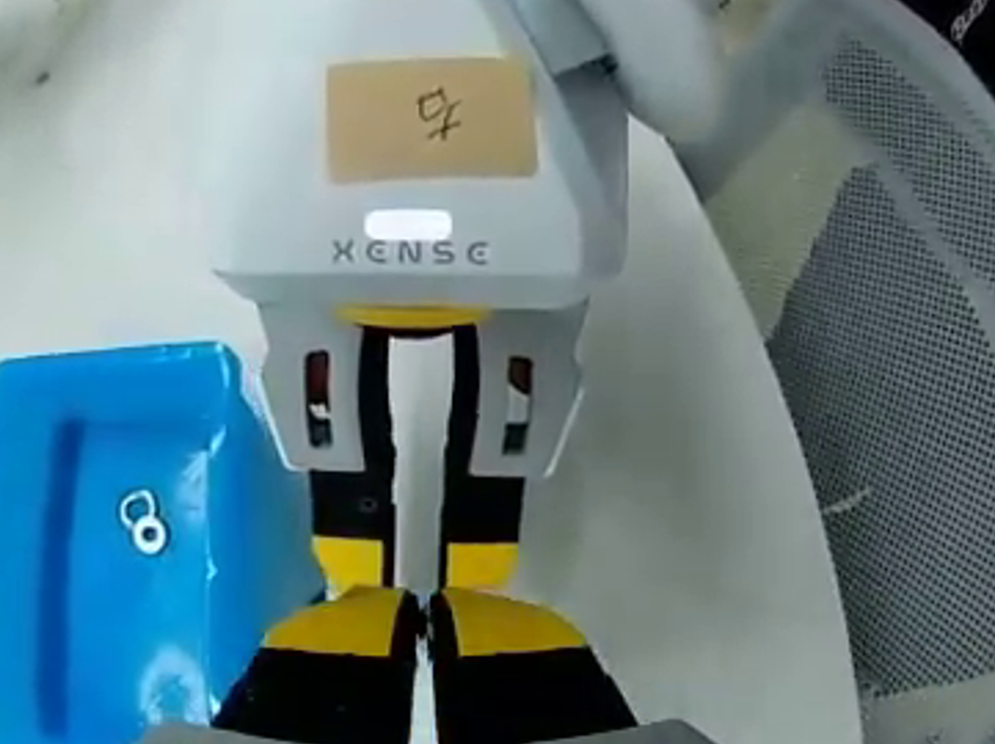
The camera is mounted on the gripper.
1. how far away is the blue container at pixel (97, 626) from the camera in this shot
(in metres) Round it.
0.19 metres
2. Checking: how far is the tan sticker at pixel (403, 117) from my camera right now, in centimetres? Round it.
7 centimetres
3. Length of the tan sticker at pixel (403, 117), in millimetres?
25 millimetres
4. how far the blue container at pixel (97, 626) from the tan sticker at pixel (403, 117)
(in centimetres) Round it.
24 centimetres
